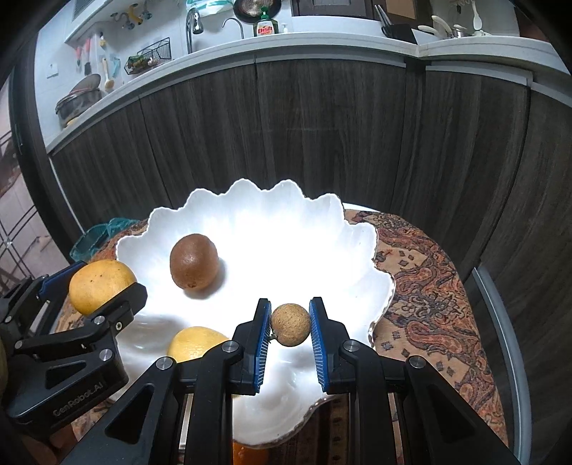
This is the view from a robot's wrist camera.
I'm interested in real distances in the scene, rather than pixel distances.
The distance from the spot at pixel (319, 409) to the spot at pixel (388, 151) is 0.631 m.
The distance from the spot at pixel (240, 172) to the spot at pixel (396, 308) is 0.594 m.
The distance from the spot at pixel (194, 193) to the spot at pixel (177, 252) is 0.099 m.
